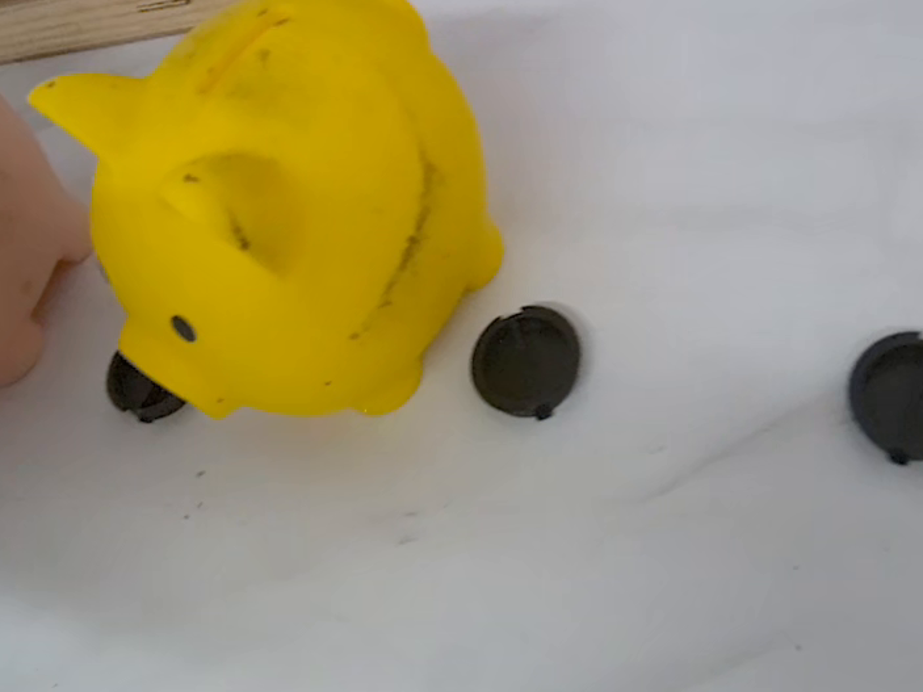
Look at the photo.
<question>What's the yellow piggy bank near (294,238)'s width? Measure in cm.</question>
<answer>About 10.3 centimetres</answer>
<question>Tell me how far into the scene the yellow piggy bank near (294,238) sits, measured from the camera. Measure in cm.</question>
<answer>About 20.7 centimetres</answer>
